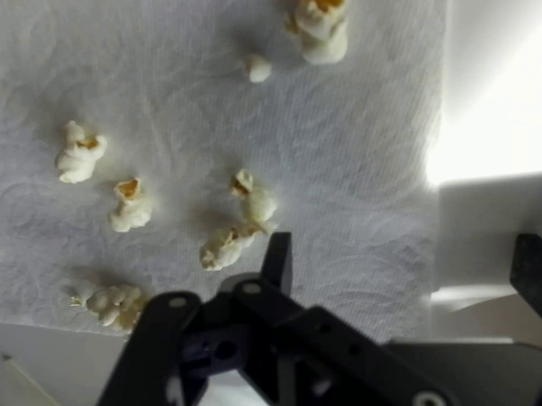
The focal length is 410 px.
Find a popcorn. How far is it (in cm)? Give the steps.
Position in the image: (86, 148)
Edge pixels: (63, 182), (87, 135)
Apparent span = √((87 - 63)² + (182 - 135)²) = 53 px
True span ≈ 2.2 cm
Depth = focal length × true span / apparent span = 410 × 2.2 / 53 = 17.0 cm
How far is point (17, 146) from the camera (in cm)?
18.8
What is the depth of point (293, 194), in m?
0.167
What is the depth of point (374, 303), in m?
0.188
